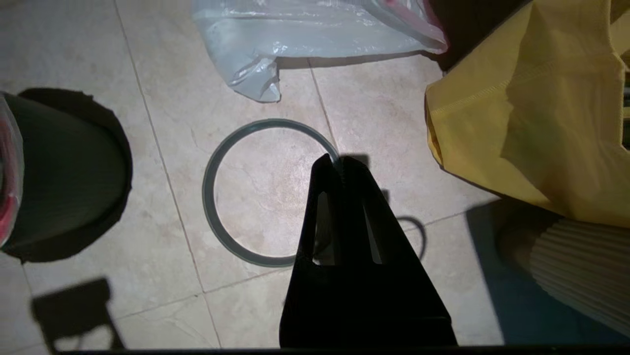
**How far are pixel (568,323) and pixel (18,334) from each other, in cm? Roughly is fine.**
99

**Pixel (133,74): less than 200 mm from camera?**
nope

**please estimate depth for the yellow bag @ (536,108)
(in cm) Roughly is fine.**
34

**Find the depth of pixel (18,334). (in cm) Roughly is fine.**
58

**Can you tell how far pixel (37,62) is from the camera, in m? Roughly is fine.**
0.57

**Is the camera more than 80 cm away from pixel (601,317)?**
nope

